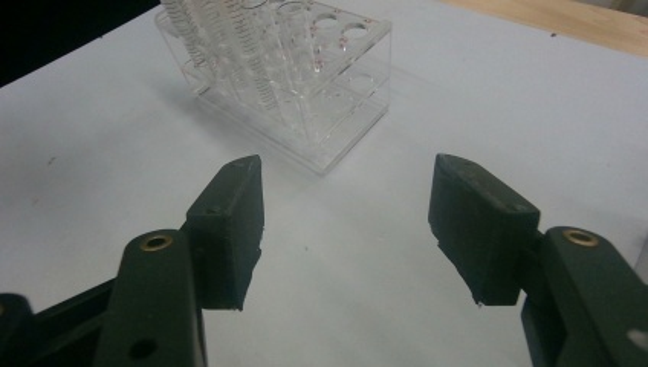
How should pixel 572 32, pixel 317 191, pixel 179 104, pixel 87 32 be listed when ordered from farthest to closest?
pixel 87 32 > pixel 572 32 > pixel 179 104 > pixel 317 191

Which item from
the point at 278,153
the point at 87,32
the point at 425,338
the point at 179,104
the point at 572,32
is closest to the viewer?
the point at 425,338

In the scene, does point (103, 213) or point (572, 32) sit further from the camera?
point (572, 32)

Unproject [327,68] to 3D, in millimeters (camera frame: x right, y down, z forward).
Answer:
(2, -65, 188)

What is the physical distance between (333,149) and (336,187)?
3.0 centimetres

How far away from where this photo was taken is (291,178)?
9.27 inches

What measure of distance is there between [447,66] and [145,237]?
0.914ft

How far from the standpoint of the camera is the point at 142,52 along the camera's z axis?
13.88 inches

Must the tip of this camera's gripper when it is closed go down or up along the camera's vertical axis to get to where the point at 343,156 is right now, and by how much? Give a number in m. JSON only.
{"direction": "up", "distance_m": 0.026}

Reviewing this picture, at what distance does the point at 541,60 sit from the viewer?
0.896 feet

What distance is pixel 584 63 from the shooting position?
265mm

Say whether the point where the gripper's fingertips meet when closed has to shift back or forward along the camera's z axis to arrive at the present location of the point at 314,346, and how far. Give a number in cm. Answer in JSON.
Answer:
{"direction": "forward", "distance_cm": 5.9}

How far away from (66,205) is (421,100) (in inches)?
11.08

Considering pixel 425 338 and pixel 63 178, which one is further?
pixel 63 178

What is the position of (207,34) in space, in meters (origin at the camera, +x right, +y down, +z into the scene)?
(-0.077, -0.098, 0.218)

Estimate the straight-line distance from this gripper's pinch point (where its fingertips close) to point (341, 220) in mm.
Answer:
101

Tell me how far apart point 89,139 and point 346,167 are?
224 millimetres

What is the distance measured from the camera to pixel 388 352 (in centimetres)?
16.6

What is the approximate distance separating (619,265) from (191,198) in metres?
0.229

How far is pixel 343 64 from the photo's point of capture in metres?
0.186

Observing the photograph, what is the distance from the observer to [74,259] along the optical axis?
218 millimetres

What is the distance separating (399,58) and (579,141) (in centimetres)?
15.3

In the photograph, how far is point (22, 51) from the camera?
16.41 inches

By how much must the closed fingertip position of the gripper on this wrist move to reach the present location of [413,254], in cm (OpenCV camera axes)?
(4.3, 3.5, 8.1)

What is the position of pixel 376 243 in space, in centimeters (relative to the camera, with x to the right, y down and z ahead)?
(3.2, 3.6, 20.0)

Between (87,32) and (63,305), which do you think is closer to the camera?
(63,305)

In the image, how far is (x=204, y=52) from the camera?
9.13 inches
